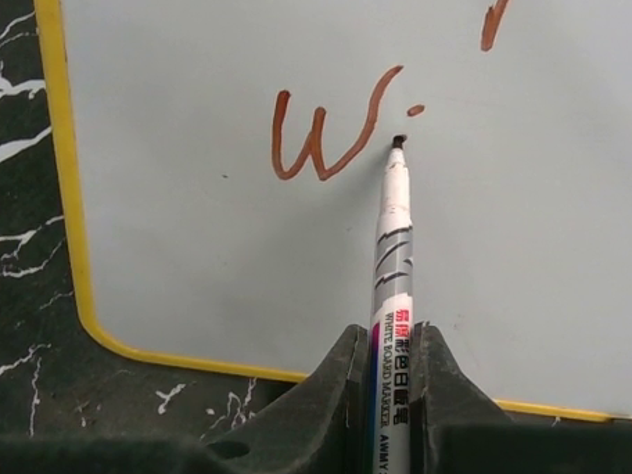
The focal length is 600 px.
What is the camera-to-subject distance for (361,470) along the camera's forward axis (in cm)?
10.4

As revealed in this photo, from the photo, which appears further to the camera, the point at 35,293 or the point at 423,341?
the point at 35,293

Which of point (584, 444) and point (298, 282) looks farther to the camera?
point (298, 282)

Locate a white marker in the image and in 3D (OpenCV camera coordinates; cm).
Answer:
(392, 276), at (2.0, 1.0, 15.0)

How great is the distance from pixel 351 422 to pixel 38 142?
25.8cm

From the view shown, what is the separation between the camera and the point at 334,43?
0.171 meters

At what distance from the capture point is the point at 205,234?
0.727 ft

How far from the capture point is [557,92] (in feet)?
0.564

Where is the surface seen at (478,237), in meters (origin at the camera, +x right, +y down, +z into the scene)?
(0.059, 0.000, 0.212)

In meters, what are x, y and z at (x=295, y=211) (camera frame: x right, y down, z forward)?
(-0.006, -0.009, 0.211)

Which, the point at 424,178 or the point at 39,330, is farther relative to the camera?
the point at 39,330

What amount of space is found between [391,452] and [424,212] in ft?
0.355

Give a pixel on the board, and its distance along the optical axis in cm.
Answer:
(611,248), 20.9 cm

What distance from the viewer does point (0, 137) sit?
302mm

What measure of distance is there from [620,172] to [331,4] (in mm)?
107

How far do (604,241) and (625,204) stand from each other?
0.018 m

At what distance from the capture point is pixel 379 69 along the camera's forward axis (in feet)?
0.572

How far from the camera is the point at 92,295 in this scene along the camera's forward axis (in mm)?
246

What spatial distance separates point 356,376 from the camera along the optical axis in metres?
0.107
